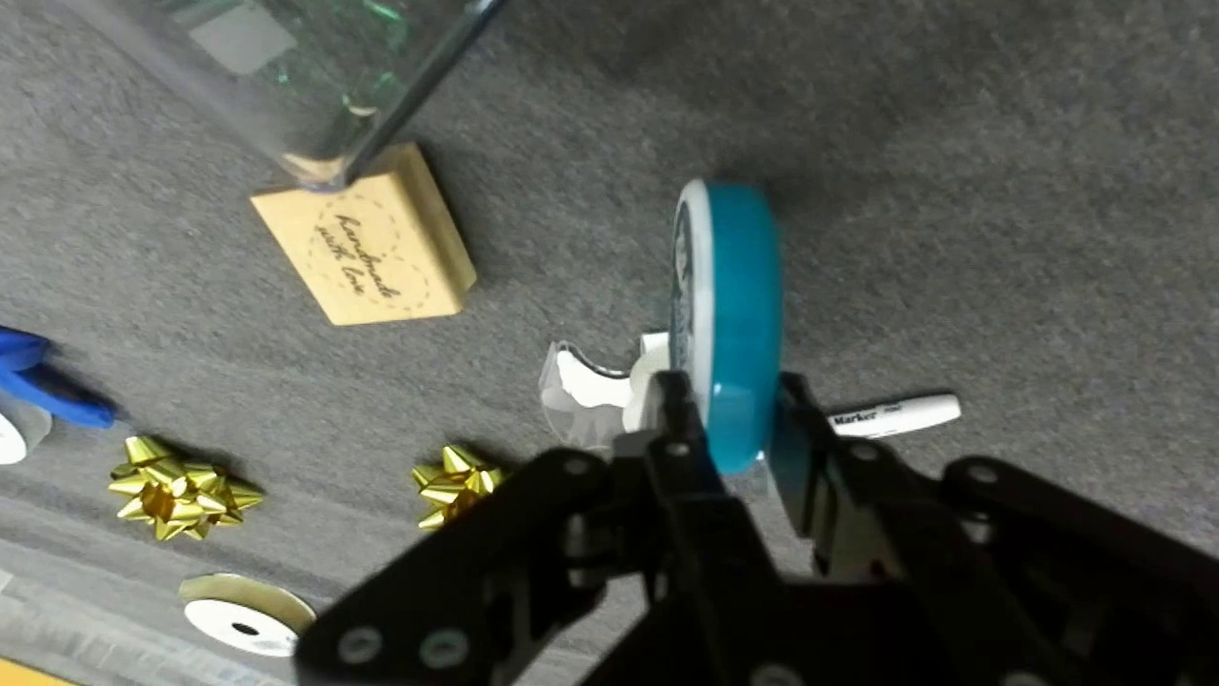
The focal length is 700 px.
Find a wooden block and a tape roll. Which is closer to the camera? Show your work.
Wooden block: at (369, 241), depth ≈ 21.3 cm
Tape roll: at (243, 611), depth ≈ 46.5 cm
Depths: 21.3 < 46.5
Closer: wooden block
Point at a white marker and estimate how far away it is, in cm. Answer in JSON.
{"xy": [908, 415], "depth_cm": 25.6}
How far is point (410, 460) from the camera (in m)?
0.339
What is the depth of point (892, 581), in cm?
9.3
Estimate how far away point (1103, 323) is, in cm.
22.3
